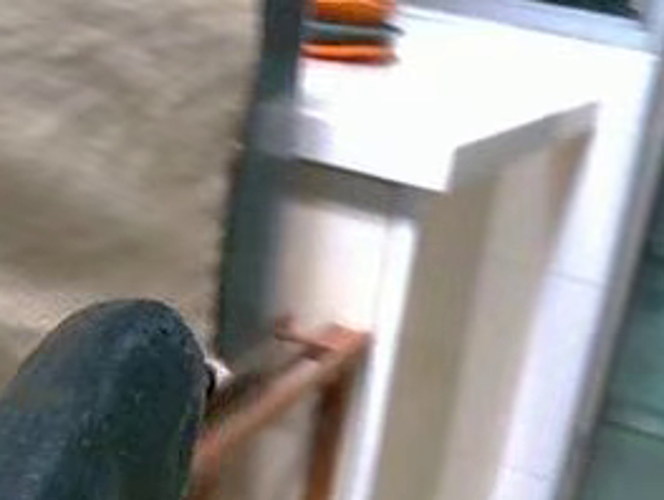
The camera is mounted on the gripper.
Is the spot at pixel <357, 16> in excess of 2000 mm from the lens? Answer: Nope
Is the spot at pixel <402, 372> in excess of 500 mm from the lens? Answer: Yep
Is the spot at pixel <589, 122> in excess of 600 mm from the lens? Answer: Yep
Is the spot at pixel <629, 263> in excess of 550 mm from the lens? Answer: Yep
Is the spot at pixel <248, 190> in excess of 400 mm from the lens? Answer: Yep
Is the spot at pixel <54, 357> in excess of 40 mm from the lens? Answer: Yep
